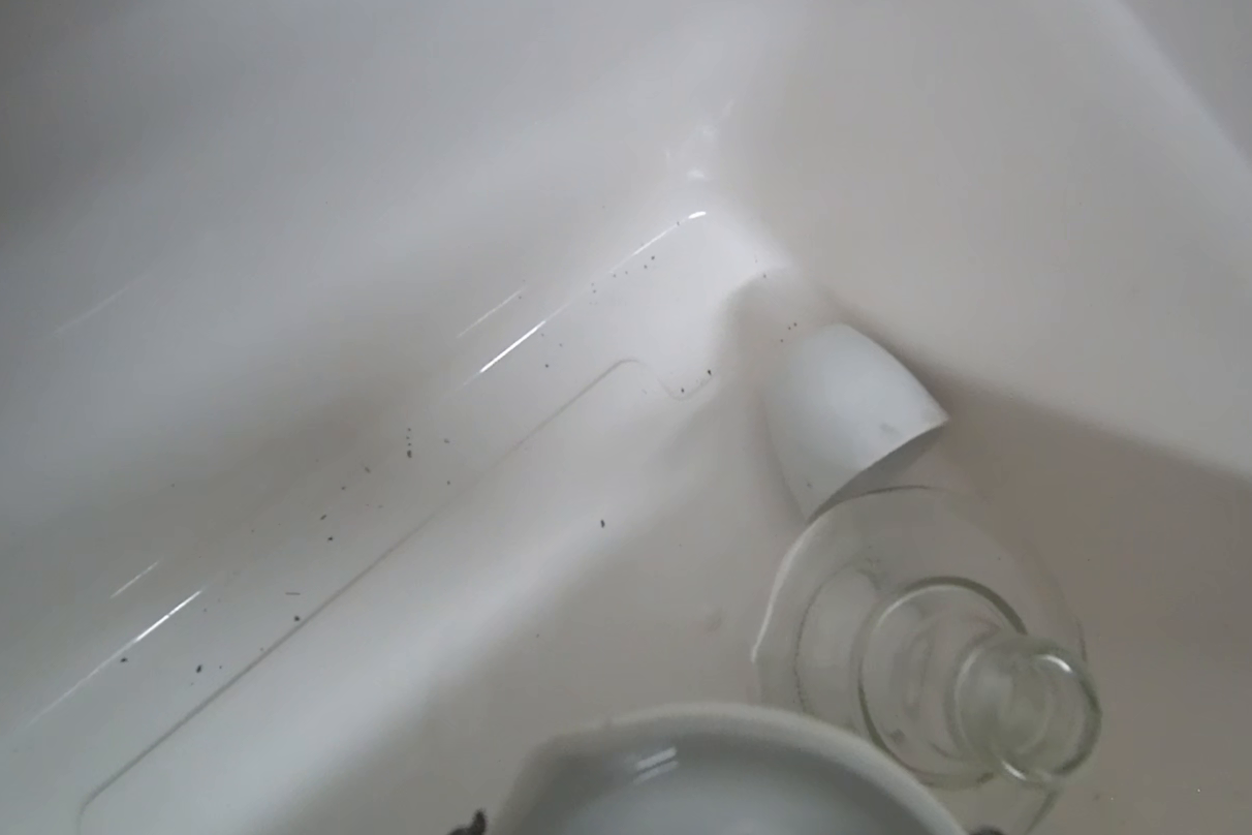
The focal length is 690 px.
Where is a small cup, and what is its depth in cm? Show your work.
Pixel: (855, 415)
Opposite edges: (783, 475), (898, 360)
Size in the image = √((898 - 783)² + (475 - 360)²) = 163 px
True size ≈ 4.1 cm
Depth = focal length · true size / size in the image = 690 · 4.1 / 163 = 17.4 cm
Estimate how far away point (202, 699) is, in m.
0.17
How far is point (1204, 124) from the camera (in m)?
0.09
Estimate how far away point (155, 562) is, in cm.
16.4
